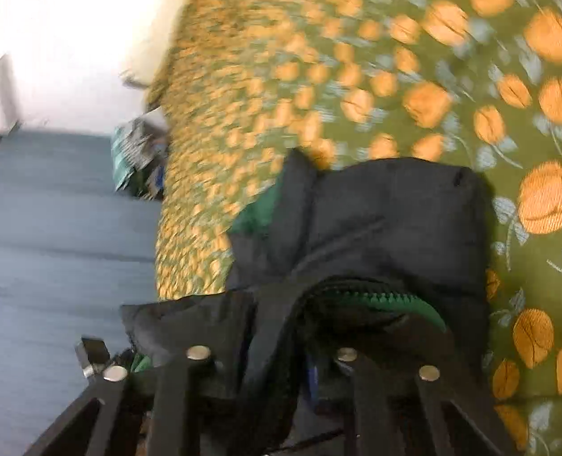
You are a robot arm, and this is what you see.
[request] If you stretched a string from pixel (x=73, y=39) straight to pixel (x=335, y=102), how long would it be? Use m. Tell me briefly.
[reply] Straight-line distance, pixel (x=73, y=39) to pixel (x=335, y=102): 2.075 m.
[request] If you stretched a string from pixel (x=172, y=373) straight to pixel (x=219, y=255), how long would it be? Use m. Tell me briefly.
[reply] Straight-line distance, pixel (x=172, y=373) to pixel (x=219, y=255): 0.571 m.
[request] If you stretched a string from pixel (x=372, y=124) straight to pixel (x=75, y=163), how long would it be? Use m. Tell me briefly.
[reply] Straight-line distance, pixel (x=372, y=124) to pixel (x=75, y=163): 2.630 m.
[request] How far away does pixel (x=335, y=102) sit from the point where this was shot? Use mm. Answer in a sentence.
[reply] The z-distance from the camera to pixel (x=335, y=102) is 319 mm.
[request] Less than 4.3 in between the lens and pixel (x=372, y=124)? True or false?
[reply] false
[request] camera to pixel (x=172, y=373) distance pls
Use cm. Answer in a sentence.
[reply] Seen from the camera, pixel (x=172, y=373) lies at a depth of 6.8 cm.
